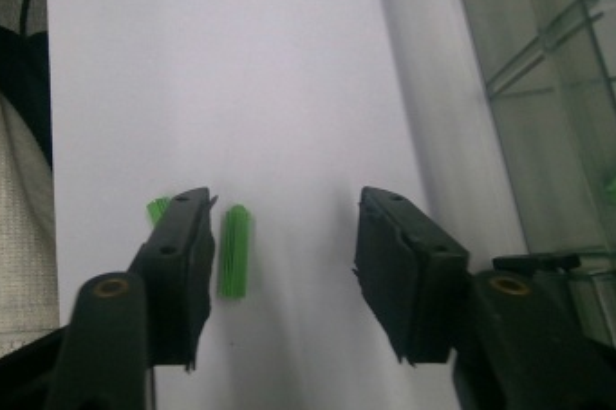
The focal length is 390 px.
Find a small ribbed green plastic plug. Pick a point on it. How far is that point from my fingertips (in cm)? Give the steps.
Where the fingertips would meet: pixel (281, 216), depth ≈ 11.2 cm
Small ribbed green plastic plug: pixel (233, 250), depth ≈ 10.9 cm
Ahead = object depth - fingertip depth = 10.9 - 11.2 = -0.3 cm
Right of the fingertips ≈ -1.3 cm
Down from the fingertips ≈ 0.9 cm
Straight-line distance = sqrt(ahead^2 + right^2 + down^2) = sqrt((-0.3)^2 + (-1.3)^2 + 0.9^2) = 1.6 cm
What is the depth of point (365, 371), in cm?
10.6
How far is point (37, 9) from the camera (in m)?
0.896
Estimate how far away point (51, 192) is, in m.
0.176
